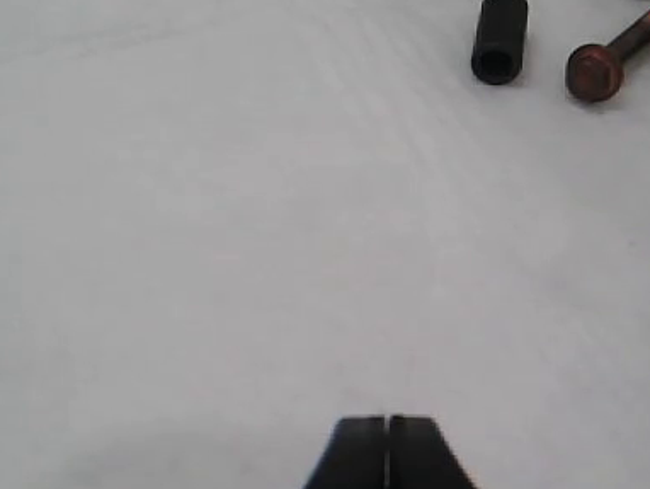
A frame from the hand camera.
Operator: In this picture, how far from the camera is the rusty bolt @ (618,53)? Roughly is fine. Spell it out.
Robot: twelve inches
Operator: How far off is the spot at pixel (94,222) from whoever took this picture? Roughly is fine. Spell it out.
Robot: ten inches
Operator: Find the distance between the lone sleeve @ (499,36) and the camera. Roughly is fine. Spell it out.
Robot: eleven inches
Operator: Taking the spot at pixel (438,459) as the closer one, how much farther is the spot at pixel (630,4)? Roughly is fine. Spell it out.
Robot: nine inches
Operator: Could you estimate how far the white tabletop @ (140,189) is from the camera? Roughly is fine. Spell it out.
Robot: ten inches
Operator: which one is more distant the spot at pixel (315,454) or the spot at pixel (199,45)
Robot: the spot at pixel (199,45)
